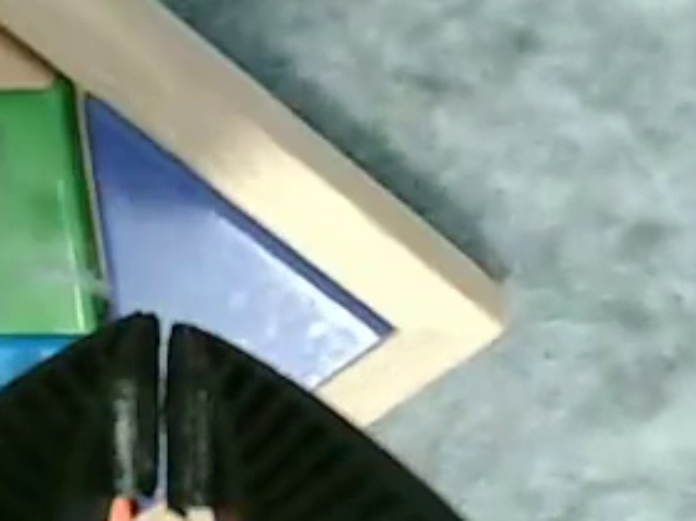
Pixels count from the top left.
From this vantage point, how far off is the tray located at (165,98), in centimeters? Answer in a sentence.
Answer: The tray located at (165,98) lies at roughly 12.0 cm from the camera.
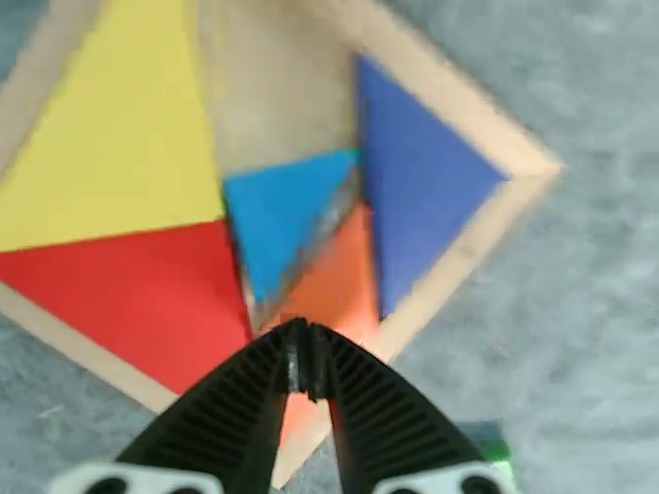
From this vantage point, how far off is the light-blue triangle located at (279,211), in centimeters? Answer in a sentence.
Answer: The light-blue triangle located at (279,211) lies at roughly 12.8 cm from the camera.
